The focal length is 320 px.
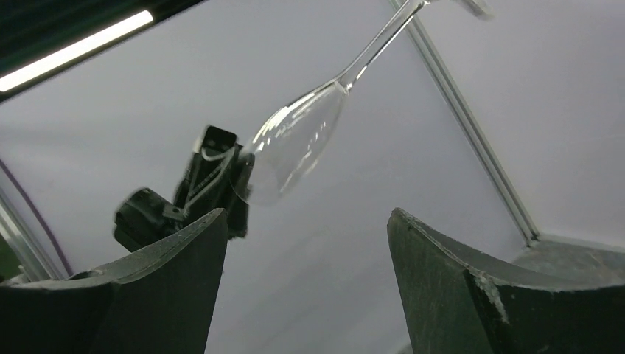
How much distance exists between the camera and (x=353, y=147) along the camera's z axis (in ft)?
2.59

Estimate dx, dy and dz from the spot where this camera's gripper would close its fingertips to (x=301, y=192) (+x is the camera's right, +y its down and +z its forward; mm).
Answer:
(-22, 17, 616)

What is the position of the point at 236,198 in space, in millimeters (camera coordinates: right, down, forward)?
(-64, 17, 275)

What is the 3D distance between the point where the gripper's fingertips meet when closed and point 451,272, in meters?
0.08

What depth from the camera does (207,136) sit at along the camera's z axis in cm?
38.8

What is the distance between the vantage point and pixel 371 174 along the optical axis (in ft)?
2.61

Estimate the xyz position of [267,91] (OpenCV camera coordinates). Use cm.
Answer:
(-10.3, -20.3, 74.8)

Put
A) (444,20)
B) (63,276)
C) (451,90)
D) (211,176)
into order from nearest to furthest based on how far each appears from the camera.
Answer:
(211,176) < (63,276) < (444,20) < (451,90)

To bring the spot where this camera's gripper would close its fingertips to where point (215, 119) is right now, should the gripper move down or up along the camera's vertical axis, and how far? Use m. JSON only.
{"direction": "up", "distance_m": 0.150}

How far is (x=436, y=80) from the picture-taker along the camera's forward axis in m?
0.82

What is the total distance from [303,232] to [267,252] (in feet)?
0.31

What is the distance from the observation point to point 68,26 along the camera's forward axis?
2.02 m

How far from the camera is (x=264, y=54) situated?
74.8cm

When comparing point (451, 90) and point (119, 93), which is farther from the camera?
point (451, 90)

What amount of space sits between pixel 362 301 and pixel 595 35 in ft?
2.24

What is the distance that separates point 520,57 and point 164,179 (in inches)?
30.75

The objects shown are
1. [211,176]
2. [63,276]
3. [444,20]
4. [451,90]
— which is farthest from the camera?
[451,90]

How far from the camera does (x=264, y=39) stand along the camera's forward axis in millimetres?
749

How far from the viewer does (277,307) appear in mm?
752

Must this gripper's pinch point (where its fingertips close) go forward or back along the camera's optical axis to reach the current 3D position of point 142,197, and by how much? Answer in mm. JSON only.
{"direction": "forward", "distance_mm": 217}

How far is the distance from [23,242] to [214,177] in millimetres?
605

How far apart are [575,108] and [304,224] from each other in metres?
0.59

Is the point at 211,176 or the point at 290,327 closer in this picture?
the point at 211,176

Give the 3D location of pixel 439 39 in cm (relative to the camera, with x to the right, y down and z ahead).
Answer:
(31.6, -34.1, 77.8)

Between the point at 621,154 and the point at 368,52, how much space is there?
54.0 cm

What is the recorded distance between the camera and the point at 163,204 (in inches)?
14.35
